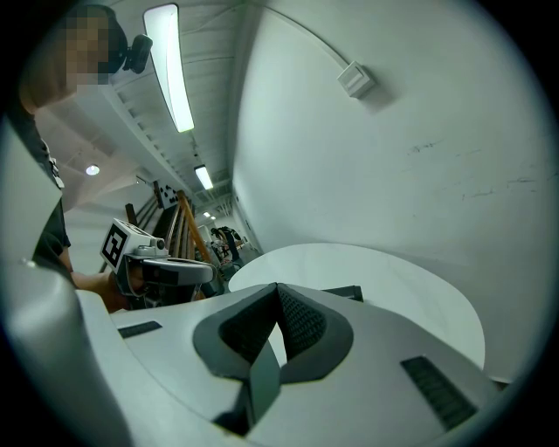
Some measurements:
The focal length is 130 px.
Query: Depth-wise, which is further back, the surface at (324, 226) or the surface at (235, 177)?
A: the surface at (324, 226)
B: the surface at (235, 177)
Result: B: the surface at (235, 177)
Query: Estimate how far the surface at (322, 168) lies from the surface at (235, 177) in the physical scene.
A: 2.6 metres
B: 5.0 metres
C: 9.7 metres
Result: A: 2.6 metres
Query: Looking at this photo, what's the depth of the surface at (181, 213)?
A: 1.7 metres
B: 2.4 metres
Result: B: 2.4 metres
Query: Guess how far the surface at (322, 168) is from the lens.
A: 0.3 metres
B: 0.6 metres
Result: B: 0.6 metres
